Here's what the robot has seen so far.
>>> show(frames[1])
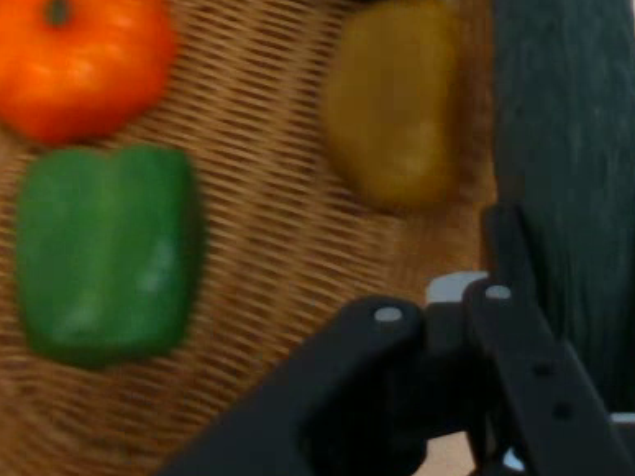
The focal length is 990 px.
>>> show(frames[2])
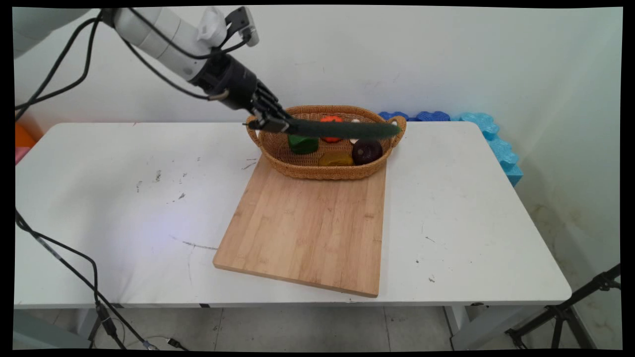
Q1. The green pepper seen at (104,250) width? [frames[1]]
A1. 2.6 inches.

